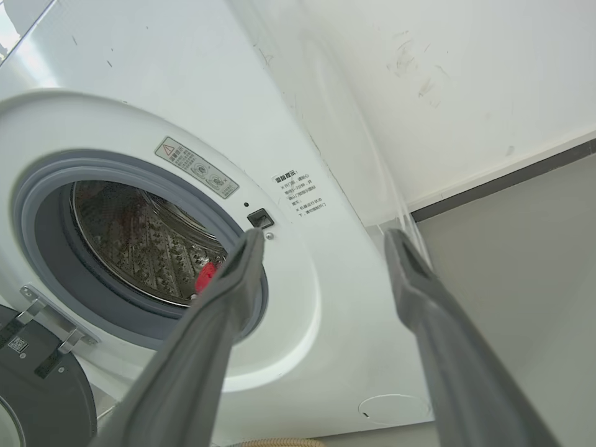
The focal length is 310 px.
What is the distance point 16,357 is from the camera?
455 mm

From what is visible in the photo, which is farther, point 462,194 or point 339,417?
point 462,194

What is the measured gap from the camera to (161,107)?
263mm

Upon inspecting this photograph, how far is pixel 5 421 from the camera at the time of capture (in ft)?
1.423

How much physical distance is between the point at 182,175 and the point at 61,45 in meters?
0.140

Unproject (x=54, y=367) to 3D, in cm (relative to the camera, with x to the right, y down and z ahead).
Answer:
(-37.8, 22.3, 48.5)

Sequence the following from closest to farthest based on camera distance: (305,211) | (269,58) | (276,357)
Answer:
(269,58) → (305,211) → (276,357)

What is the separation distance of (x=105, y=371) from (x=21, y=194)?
351mm

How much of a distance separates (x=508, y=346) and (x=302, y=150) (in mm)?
561

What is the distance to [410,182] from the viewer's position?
91.1cm

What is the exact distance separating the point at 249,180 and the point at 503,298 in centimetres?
60.7

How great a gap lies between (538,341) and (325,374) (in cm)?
39.8

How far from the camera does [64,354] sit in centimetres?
50.3

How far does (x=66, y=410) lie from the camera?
19.11 inches

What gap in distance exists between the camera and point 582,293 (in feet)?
1.728

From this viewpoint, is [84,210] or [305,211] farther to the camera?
[84,210]

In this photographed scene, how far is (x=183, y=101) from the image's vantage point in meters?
0.257

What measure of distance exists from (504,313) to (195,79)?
678mm

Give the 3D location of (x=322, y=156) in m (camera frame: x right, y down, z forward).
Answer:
(0.022, -0.059, 0.268)

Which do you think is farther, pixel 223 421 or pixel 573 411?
pixel 223 421

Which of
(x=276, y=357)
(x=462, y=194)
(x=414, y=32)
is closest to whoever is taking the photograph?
(x=276, y=357)

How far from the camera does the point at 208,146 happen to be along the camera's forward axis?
295 millimetres

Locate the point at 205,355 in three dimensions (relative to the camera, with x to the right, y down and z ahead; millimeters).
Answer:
(-20, 29, 69)
